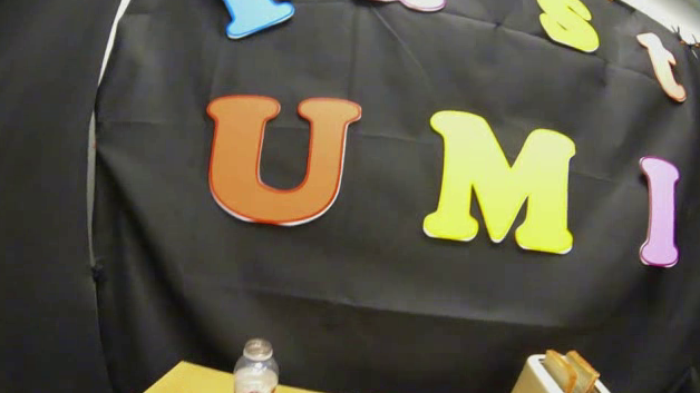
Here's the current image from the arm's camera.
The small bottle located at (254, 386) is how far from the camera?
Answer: The small bottle located at (254, 386) sits about 0.394 m away.
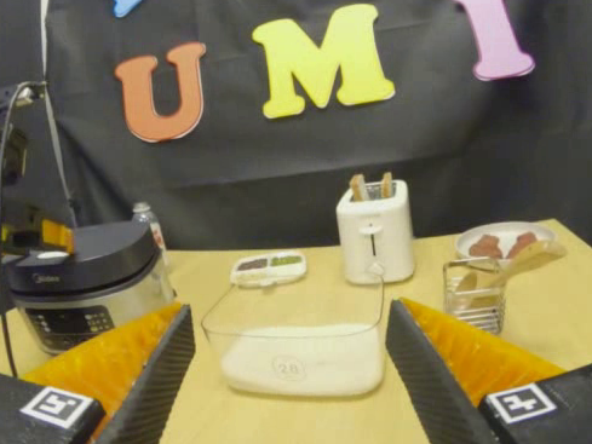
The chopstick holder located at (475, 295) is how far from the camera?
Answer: The chopstick holder located at (475, 295) sits about 0.434 m away.
